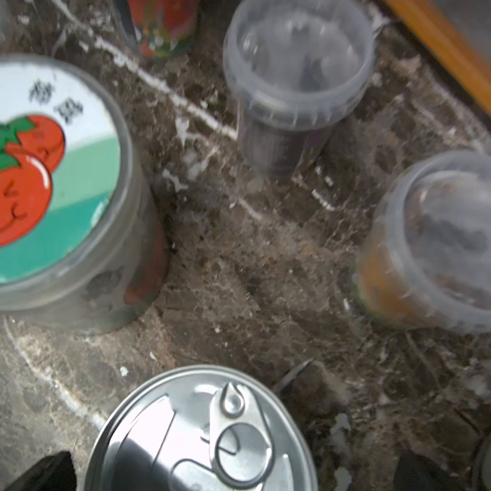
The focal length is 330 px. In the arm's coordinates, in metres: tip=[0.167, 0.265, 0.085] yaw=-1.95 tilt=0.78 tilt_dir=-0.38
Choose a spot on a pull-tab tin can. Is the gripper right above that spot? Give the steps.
Pull-tab tin can: pixel (202, 476)
Going straight down, the gripper lands at: (231, 460)
Offset right in the image ~ -0.009 m
Offset up in the image ~ -0.004 m
Image right, in the arm's axes = (cos(yaw), sin(yaw)) = (cos(-1.95), sin(-1.95)) = (-0.370, -0.929)
Image up, in the arm's axes = (-sin(yaw), cos(yaw)) = (0.929, -0.370)
Move = offset right * image right + offset up * image up = -0.009 * (-0.370, -0.929) + (-0.004) * (0.929, -0.370) = (0.000, 0.010) m
Goal = tip + move = (0.167, 0.265) + (0.000, 0.010) = (0.167, 0.275) m
Distance to move = sqrt(0.000**2 + 0.010**2) = 0.010 m
Lined up (within 0.02 m)? 0.010 < 0.02, so yes
